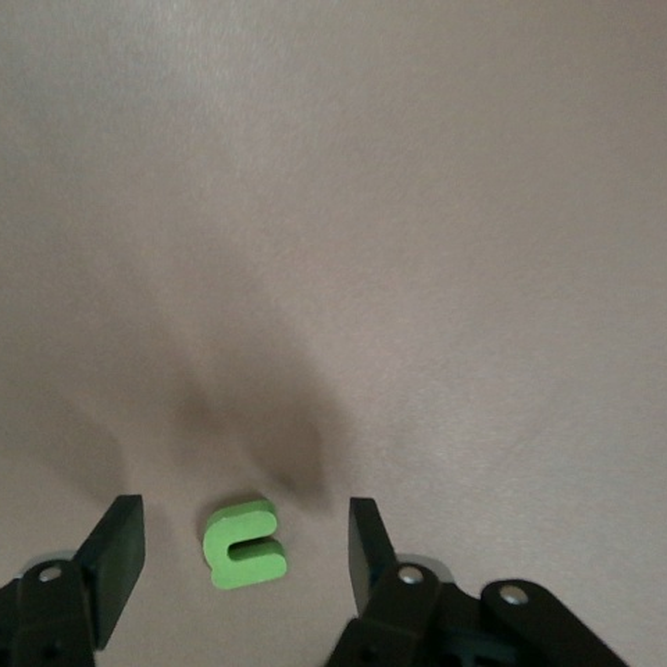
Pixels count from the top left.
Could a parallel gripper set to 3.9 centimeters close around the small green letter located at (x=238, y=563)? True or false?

true

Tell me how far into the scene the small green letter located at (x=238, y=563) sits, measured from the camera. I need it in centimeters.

16.8 centimeters

